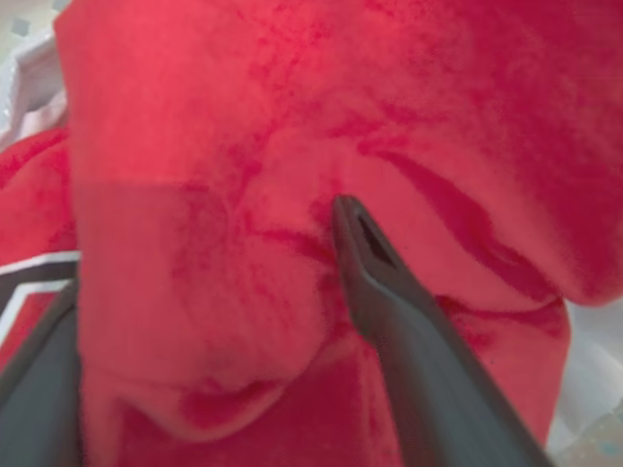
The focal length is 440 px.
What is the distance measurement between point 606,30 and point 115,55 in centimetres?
10.2

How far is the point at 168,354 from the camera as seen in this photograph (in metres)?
0.065

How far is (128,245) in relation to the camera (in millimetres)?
63

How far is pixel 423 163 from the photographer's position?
0.112m

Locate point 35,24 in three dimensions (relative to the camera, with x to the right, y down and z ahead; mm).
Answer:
(-68, -52, 94)

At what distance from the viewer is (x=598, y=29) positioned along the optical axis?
99 millimetres

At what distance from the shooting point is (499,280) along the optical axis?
0.124 m

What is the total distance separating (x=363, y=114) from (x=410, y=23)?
0.024 meters

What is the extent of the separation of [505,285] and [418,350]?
0.203ft

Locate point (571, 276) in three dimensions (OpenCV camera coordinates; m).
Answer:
(0.063, 0.010, 0.120)

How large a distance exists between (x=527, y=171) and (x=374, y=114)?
0.039 meters

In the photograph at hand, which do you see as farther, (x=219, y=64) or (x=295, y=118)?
(x=295, y=118)

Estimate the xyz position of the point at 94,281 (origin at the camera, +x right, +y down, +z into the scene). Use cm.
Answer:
(-3.3, 0.7, 6.3)

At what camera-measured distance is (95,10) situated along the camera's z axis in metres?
0.071

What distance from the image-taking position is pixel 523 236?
4.55 inches

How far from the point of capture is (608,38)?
0.326 feet

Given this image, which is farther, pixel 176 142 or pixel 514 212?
pixel 514 212

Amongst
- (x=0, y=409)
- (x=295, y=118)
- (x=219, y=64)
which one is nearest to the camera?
(x=0, y=409)

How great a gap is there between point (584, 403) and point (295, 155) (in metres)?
0.143

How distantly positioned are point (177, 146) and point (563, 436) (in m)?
0.172

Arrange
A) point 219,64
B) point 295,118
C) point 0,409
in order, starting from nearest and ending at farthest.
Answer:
1. point 0,409
2. point 219,64
3. point 295,118

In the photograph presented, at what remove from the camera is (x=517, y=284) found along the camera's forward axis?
0.410 ft

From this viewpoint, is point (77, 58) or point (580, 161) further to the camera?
point (580, 161)
